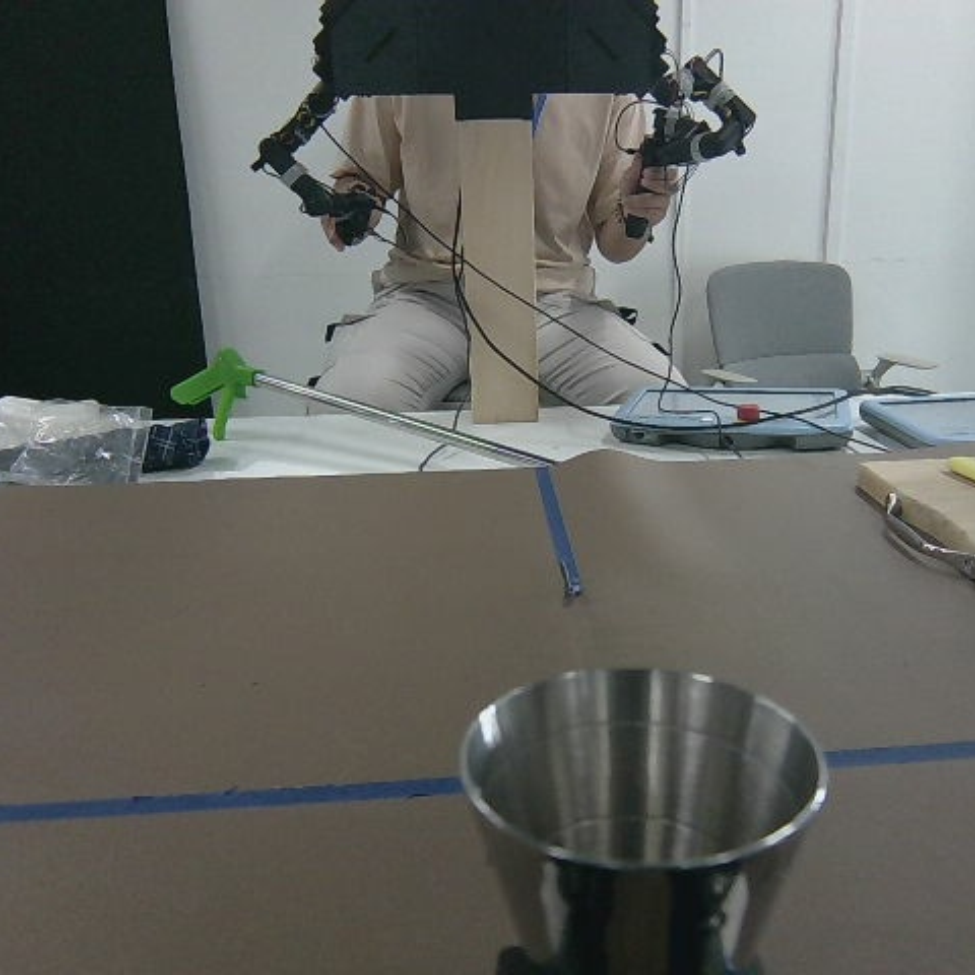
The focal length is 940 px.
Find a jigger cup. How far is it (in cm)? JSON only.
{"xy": [646, 801], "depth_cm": 23.2}
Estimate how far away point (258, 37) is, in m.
2.276
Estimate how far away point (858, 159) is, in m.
2.564
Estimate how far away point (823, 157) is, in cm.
255.2
